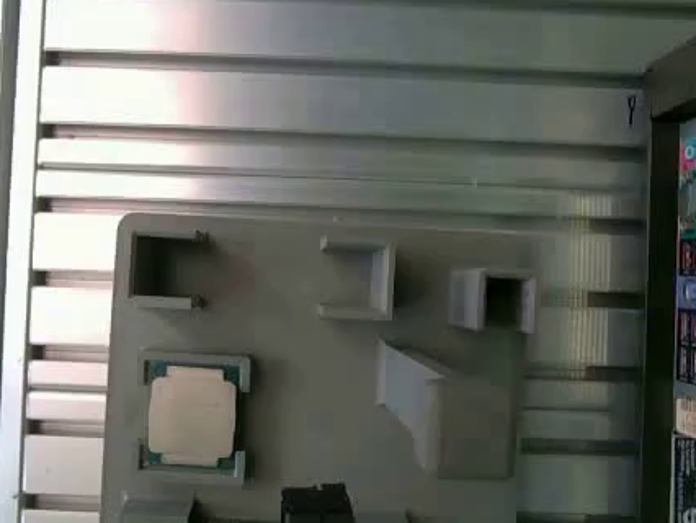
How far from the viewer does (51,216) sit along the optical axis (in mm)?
335

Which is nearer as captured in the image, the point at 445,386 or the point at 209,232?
the point at 445,386

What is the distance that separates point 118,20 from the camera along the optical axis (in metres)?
0.341

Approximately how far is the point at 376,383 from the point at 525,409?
3.24 inches

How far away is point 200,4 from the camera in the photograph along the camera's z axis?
34.6cm

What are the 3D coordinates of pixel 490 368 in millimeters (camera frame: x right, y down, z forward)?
(74, 56, 350)

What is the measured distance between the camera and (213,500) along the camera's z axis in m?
0.332

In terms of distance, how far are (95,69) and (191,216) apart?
0.319ft

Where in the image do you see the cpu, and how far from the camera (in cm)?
(195,415), 31.7 cm

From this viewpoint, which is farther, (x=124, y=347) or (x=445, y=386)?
(x=124, y=347)

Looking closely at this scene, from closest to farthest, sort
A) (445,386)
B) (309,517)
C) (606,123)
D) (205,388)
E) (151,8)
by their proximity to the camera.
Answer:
1. (309,517)
2. (445,386)
3. (205,388)
4. (151,8)
5. (606,123)

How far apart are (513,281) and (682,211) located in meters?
0.098

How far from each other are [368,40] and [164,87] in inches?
4.48

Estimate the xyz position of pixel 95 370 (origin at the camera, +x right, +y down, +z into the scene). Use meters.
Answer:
(-0.135, 0.058, 0.335)

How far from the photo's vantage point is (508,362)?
13.84 inches

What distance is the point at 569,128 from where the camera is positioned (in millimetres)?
365

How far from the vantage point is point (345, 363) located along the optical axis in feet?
1.121

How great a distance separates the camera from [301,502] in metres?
0.147
